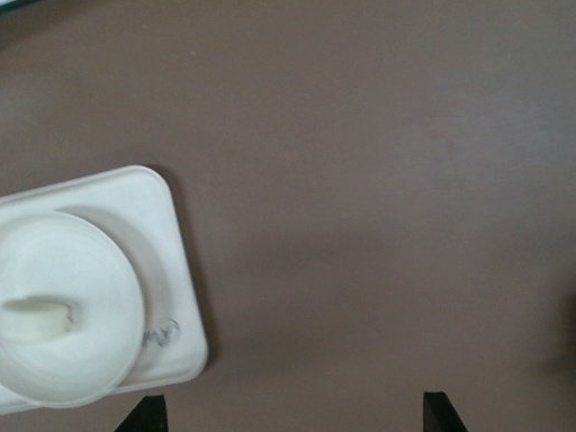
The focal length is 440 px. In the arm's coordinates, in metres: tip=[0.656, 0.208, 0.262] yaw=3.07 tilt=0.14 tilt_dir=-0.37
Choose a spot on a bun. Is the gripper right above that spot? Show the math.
Bun: at (37, 317)
Going straight down, the gripper lands at: (346, 284)
Error right in the picture ≈ -0.298 m
Error up in the picture ≈ -0.029 m
Picture right, in the arm's axes = (cos(yaw), sin(yaw)) = (cos(3.07), sin(3.07)) = (-0.997, 0.072)
Picture up, in the arm's axes = (-sin(yaw), cos(yaw)) = (-0.072, -0.997)
Move = error right * picture right + error up * picture up = -0.298 * (-0.997, 0.072) + (-0.029) * (-0.072, -0.997) = (0.299, 0.007) m
New position = tip + move = (0.656, 0.208) + (0.299, 0.007) = (0.955, 0.215) m
Length of the move = sqrt(0.299^2 + 0.007^2) = 0.299 m
Lined up (within 0.02 m)? 0.299 >= 0.02, so no
